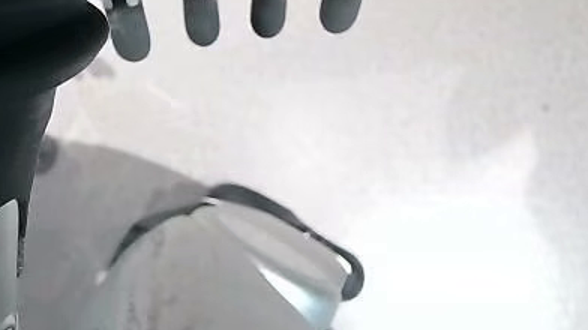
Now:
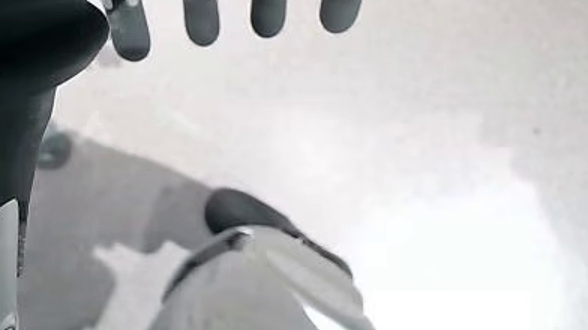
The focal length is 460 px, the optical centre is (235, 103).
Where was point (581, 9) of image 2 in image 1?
out of view
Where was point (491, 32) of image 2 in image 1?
[491, 8]
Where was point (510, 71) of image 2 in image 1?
[514, 47]
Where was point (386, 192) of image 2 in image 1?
[393, 180]
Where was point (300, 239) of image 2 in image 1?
[307, 233]
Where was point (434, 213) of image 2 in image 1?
[444, 199]
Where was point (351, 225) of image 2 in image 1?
[359, 216]
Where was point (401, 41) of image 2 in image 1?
[399, 22]
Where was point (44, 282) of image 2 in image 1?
[35, 296]
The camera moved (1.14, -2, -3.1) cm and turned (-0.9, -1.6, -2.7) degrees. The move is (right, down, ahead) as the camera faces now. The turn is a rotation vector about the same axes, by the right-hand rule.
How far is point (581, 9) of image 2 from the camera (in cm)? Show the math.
In image 1: out of view, so can't triangulate
Depth ≈ 60.2 cm
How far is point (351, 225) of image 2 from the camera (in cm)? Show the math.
In image 1: (359, 216)
Lens distortion: small
Corrected for the turn = (359, 216) rotated by (0.9, 1.6, 2.7) degrees = (367, 215)
Shift in x = 367 − 351 = 16 px
Pixels from centre = 367 − 235 = 132 px
Depth = (focal length × move right − pixels from centre × move ahead) ÷ shift = (460 × 1.14 − 132 × (-3.1)) ÷ 16 = (524.4 − (-409.2)) ÷ 16 = 933.6 ÷ 16 = 58.4 cm
